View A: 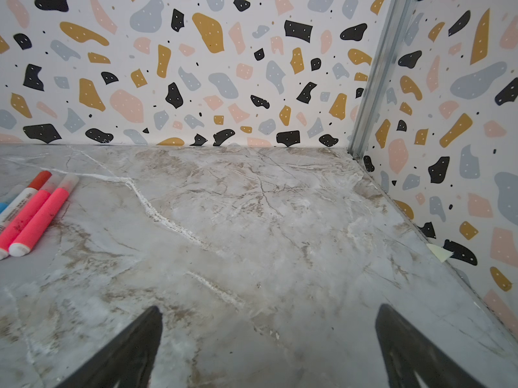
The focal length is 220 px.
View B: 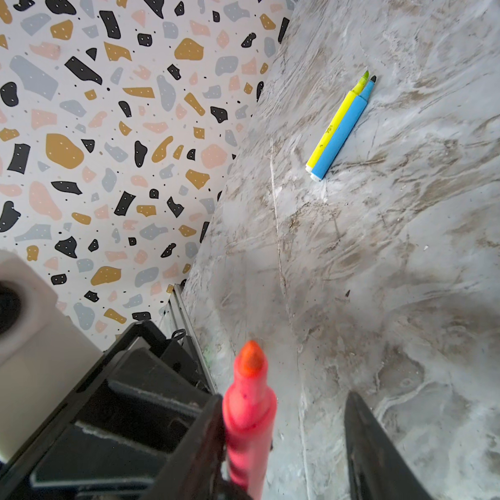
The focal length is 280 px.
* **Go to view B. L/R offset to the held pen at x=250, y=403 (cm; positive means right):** -0.7
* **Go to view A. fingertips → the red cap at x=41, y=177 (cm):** 38.5
